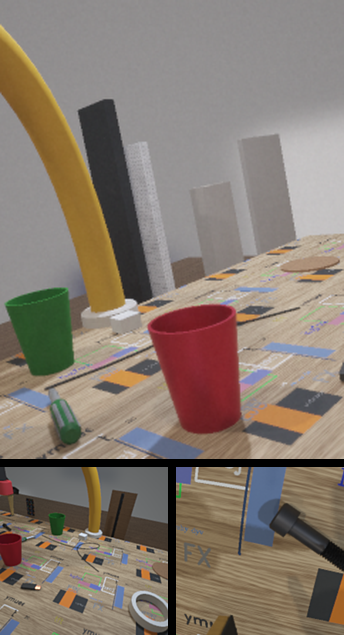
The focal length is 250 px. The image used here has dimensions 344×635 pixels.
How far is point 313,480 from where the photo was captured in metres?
0.148

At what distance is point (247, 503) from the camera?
0.165 m

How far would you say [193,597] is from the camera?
0.210 m

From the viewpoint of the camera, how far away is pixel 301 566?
0.172 m

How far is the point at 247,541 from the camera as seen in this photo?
0.176 m
